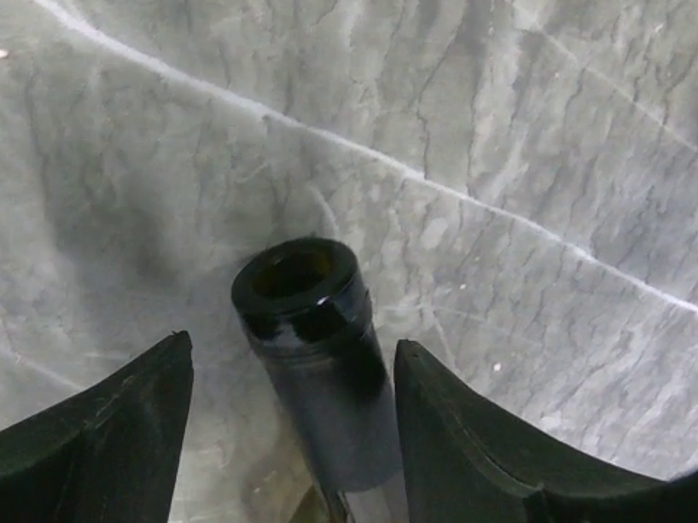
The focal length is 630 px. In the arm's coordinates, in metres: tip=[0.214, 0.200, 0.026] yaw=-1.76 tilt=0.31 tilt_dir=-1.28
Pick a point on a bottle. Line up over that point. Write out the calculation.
Bottle: at (300, 299)
Spot straight below the gripper: (290, 354)
Offset right in the image: about 0.002 m
Offset up in the image: about 0.022 m
Image right, in the arm's axes = (cos(yaw), sin(yaw)) = (cos(-1.76), sin(-1.76)) = (-0.188, -0.982)
Image up, in the arm's axes = (-sin(yaw), cos(yaw)) = (0.982, -0.188)
Move = offset right * image right + offset up * image up = 0.002 * (-0.188, -0.982) + 0.022 * (0.982, -0.188) = (0.021, -0.006) m
New position = tip + move = (0.214, 0.200) + (0.021, -0.006) = (0.235, 0.194) m
Distance to move = sqrt(0.021^2 + (-0.006)^2) = 0.022 m
Lined up already (within 0.02 m)? 0.022 >= 0.02, so no
